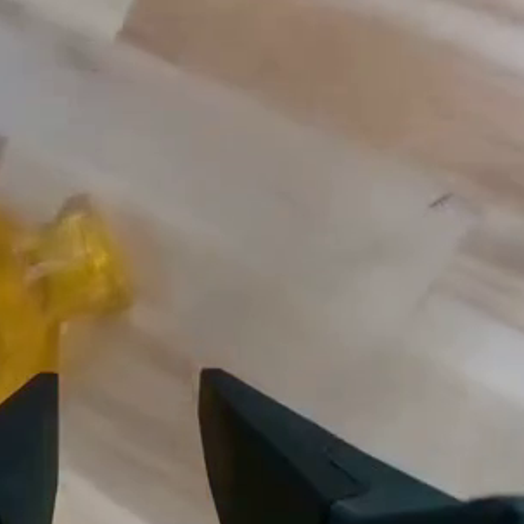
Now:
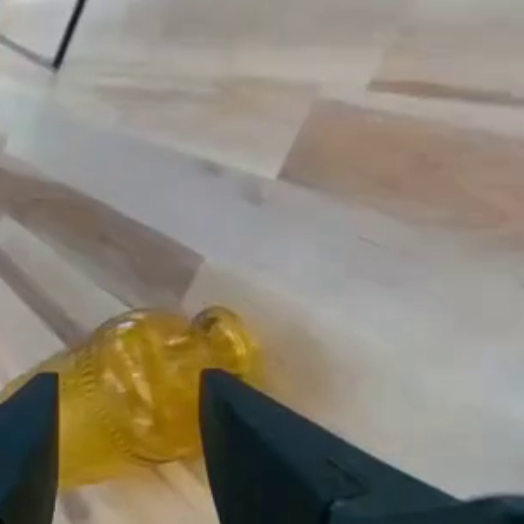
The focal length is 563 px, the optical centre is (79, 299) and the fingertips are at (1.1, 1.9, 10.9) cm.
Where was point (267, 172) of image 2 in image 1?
[101, 26]
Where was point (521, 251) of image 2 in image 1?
[425, 168]
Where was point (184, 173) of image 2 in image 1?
out of view
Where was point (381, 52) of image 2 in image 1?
out of view
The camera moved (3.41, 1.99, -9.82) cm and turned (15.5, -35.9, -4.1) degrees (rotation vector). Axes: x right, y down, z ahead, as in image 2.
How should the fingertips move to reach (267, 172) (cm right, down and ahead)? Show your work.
In image 1: (101, 26)
Lens distortion: small
Without the rotation = (101, 26) rotated by (-15.5, 35.9, 4.1) degrees = (517, 171)
Shift in x = 517 − 267 = 250 px
Pixels from centre = 517 − 79 = 438 px
Depth = (focal length × move right − pixels from centre × move ahead) ÷ shift = (563 × 3.41 − 438 × (-9.82)) ÷ 250 = (1919.83 − (-4301.16)) ÷ 250 = 6220.99 ÷ 250 = 24.9 cm
Right of the camera = (x − centre x) × depth ÷ focal length = (267 − 79) × 24.9 ÷ 563 = 8.3 cm
Down from the camera = (y − centre y) × depth ÷ focal length = (172 − 299) × 24.9 ÷ 563 = -5.6 cm
From the fingertips = (right, down, depth) − fingertips = (8.3, -5.6, 24.9) − (1.1, 1.9, 10.9) = (7.2, -7.5, 14.0) cm
Between the fingers? no
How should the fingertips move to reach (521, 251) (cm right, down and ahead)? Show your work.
In image 1: (425, 168)
Lens distortion: small
Without the rotation = (425, 168) rotated by (-15.5, 35.9, 4.1) degrees = (1403, 345)
Shift in x = 1403 − 521 = 882 px
Pixels from centre = 1403 − 79 = 1324 px
Depth = (focal length × move right − pixels from centre × move ahead) ÷ shift = (563 × 3.41 − 1324 × (-9.82)) ÷ 882 = (1919.83 − (-13001.68)) ÷ 882 = 14921.51 ÷ 882 = 16.9 cm
Right of the camera ≈ 13.5 cm
Down from the camera ≈ -1.4 cm
From the fingertips = (right, down, depth) − fingertips = (13.5, -1.4, 16.9) − (1.1, 1.9, 10.9) = (12.4, -3.3, 6.0) cm
Between the fingers? no
